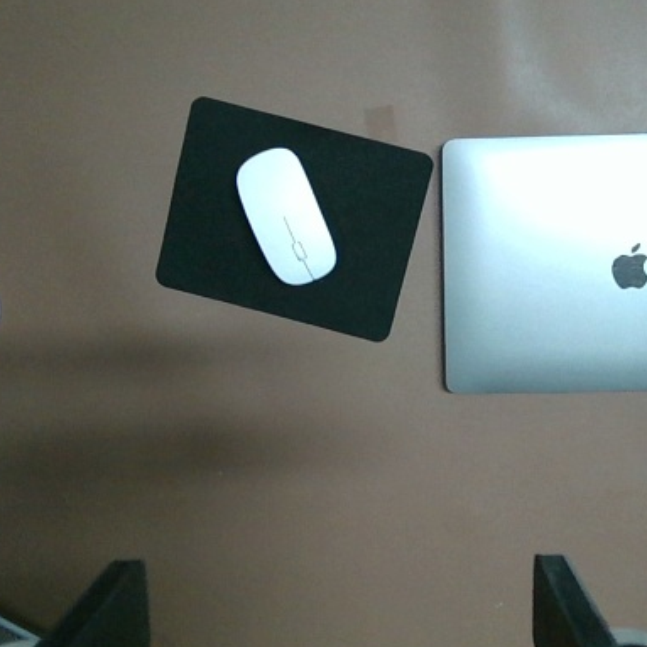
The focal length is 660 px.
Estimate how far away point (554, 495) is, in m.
0.58
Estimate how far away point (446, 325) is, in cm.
55.1
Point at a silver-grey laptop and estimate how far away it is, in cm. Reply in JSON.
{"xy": [619, 262], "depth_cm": 53.7}
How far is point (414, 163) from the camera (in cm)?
53.7
